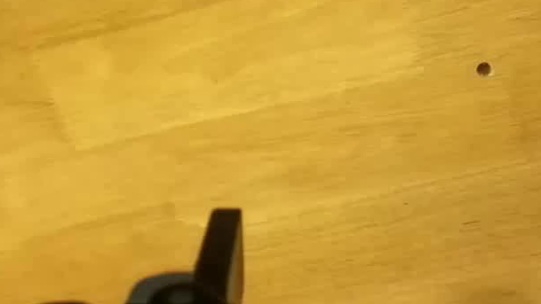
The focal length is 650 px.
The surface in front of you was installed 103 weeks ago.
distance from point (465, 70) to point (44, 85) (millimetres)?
306
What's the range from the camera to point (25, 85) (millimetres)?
500
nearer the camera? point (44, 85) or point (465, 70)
point (465, 70)
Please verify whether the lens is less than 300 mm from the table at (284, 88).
No
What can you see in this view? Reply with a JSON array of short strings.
["wood-grain surface", "small dark round spot or object", "part of the gripper"]
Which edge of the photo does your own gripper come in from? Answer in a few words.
The bottom edge
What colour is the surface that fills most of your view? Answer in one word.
Yellow
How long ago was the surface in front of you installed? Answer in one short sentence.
It was installed 103 weeks ago.
